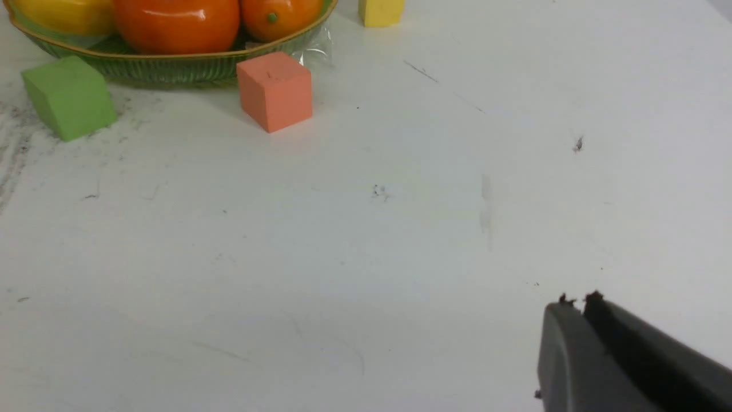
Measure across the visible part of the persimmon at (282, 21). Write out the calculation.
Actual span ≈ 5.3 cm
Edge pixels: (242, 21), (314, 21)
Span in the image = 314 − 242 = 72 px
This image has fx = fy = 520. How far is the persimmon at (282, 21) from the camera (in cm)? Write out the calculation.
Depth = focal length × actual span / span in the image = 520 × 5.3 / 72 = 38.3 cm
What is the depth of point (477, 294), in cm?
26.6
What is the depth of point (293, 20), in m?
0.38
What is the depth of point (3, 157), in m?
0.31
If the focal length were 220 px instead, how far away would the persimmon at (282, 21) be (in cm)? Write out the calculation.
Depth = focal length × actual span / span in the image = 220 × 5.3 / 72 = 16.2 cm
